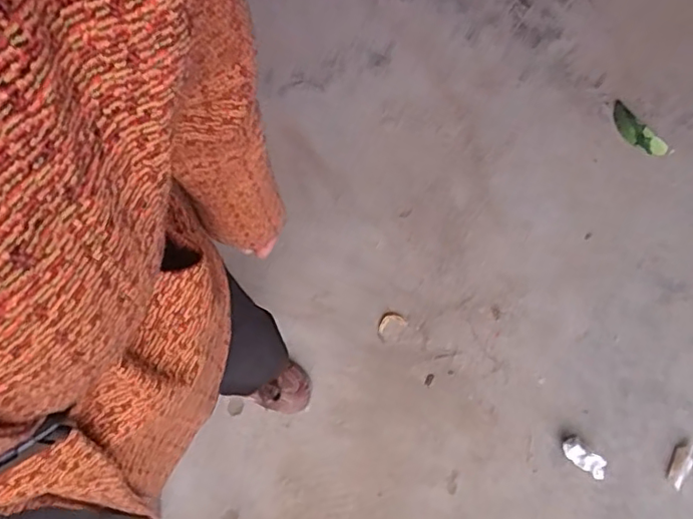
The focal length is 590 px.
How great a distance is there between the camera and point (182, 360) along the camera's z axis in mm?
468

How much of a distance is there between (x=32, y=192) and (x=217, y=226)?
39.7cm

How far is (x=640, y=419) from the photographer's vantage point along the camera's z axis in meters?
1.134

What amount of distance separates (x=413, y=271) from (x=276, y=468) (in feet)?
1.562

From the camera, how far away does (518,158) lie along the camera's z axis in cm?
131.2

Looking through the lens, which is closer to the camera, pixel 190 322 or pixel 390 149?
pixel 190 322

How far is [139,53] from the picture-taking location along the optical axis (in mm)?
226

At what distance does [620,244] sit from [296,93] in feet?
2.618

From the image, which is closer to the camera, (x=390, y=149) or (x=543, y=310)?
(x=543, y=310)

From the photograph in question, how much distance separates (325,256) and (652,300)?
27.09 inches

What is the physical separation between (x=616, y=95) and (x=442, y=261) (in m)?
0.613

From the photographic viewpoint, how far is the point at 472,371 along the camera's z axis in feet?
3.861

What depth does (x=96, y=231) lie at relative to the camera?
0.783 feet

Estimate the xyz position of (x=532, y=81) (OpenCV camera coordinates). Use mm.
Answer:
(432, -414, 1367)

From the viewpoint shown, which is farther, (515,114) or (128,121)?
(515,114)

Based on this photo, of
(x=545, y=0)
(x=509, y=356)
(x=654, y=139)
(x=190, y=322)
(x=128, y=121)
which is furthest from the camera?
(x=545, y=0)

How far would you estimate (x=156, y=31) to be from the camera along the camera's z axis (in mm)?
225

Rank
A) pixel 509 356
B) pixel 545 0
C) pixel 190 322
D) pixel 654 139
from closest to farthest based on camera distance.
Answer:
pixel 190 322, pixel 509 356, pixel 654 139, pixel 545 0

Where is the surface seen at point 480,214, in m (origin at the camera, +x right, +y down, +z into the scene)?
(0.290, -0.096, 1.270)

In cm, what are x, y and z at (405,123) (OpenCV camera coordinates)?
(13.9, -31.8, 138.3)

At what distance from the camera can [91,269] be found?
239mm

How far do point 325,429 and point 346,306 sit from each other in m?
0.248

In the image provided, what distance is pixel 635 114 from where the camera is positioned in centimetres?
135.8
